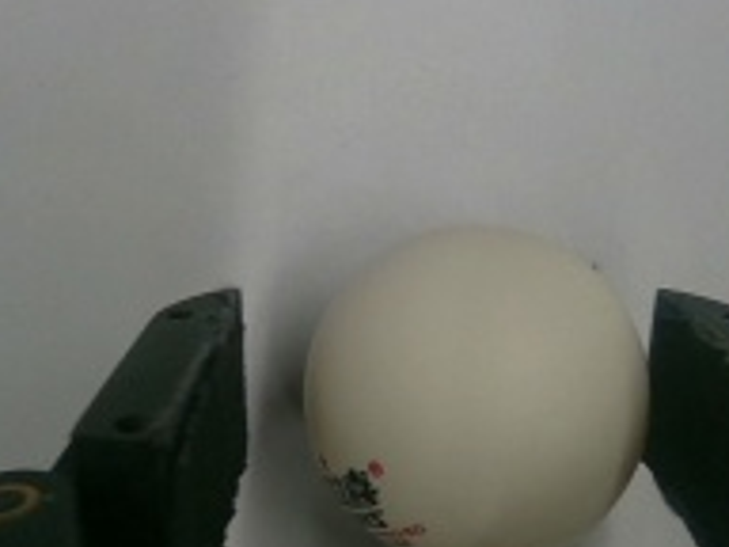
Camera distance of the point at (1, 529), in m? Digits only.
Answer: 0.060
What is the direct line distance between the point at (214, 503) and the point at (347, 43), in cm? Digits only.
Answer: 7.4
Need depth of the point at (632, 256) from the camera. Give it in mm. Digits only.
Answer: 122
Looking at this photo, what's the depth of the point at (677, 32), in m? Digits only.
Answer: 0.126
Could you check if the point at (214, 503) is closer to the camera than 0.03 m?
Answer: Nope
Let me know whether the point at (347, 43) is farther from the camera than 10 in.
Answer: Nope
